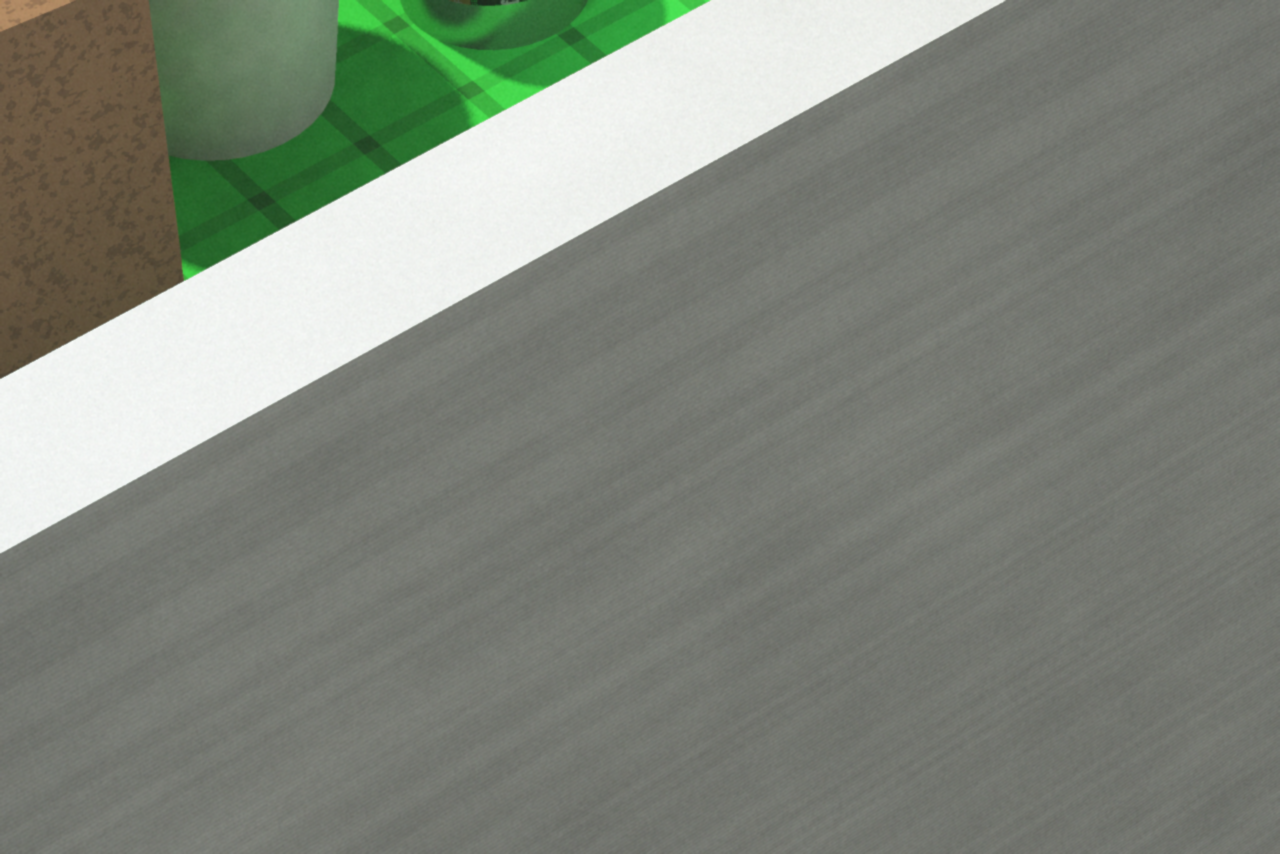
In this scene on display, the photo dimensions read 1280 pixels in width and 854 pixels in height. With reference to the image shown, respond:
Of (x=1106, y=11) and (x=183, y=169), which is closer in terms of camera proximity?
(x=1106, y=11)

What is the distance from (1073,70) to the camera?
1.818 feet

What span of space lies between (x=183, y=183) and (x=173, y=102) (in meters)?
0.02

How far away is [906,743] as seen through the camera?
0.61m

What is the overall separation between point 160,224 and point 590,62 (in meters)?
0.21

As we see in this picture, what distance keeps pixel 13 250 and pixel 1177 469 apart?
19.49 inches

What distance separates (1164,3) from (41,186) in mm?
537

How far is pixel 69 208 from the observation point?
3.514 feet

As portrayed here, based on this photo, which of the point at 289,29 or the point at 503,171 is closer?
the point at 503,171

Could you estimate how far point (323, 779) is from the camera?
54.2 cm

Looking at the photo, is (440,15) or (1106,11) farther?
(440,15)

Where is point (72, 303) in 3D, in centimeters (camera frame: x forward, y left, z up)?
(109.0, 12.3, 2.7)

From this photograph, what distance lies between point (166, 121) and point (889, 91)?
72.2 centimetres

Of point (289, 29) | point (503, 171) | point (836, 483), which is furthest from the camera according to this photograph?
point (289, 29)

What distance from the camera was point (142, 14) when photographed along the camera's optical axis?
104.7 cm

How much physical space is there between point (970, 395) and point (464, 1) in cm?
69.8

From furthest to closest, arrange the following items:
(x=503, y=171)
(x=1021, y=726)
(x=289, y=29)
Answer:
(x=289, y=29) → (x=1021, y=726) → (x=503, y=171)

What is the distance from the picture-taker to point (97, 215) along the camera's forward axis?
1.08 metres

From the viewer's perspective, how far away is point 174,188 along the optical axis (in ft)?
4.08

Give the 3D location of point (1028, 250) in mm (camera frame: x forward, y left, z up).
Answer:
(569, -44, 20)

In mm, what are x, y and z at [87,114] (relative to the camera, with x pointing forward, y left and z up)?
(1057, 116, 66)

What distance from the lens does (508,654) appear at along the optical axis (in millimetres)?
550

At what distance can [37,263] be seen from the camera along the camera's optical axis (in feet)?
3.53
